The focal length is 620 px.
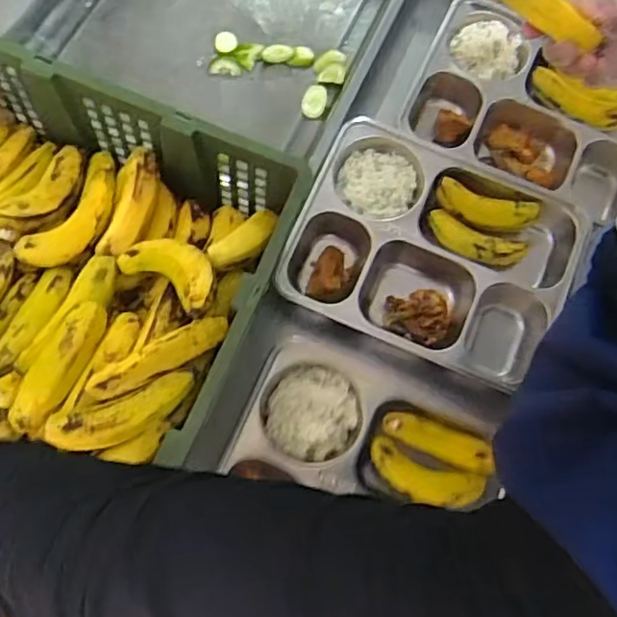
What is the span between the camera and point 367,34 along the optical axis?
759 millimetres

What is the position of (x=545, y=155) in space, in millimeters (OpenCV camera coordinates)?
(274, -177, 714)

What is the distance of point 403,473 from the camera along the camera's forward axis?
0.577 m

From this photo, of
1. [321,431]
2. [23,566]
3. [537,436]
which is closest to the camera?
[537,436]

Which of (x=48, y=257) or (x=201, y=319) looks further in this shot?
(x=48, y=257)

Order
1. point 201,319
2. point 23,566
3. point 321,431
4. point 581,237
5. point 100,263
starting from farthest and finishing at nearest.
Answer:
point 581,237
point 321,431
point 100,263
point 201,319
point 23,566

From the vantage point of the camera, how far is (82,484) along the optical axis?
0.965 ft

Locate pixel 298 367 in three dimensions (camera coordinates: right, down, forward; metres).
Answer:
(-0.010, 0.058, 0.601)

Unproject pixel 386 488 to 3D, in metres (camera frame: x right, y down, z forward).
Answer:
(0.076, 0.174, 0.595)

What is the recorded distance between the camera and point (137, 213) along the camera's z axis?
21.16 inches

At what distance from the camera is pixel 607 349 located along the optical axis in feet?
0.843

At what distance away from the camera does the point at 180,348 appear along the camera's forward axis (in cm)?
45.3

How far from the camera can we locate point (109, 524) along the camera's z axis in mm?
266

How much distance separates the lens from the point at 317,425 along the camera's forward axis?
0.576 metres

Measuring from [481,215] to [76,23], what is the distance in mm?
532

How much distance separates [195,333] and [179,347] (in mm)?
16

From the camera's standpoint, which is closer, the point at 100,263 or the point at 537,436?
the point at 537,436

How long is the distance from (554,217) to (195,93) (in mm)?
428

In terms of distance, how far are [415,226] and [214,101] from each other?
285 mm

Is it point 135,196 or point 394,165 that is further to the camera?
point 394,165

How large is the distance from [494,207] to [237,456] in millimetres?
370

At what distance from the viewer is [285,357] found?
587 millimetres

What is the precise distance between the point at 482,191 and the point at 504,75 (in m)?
0.168
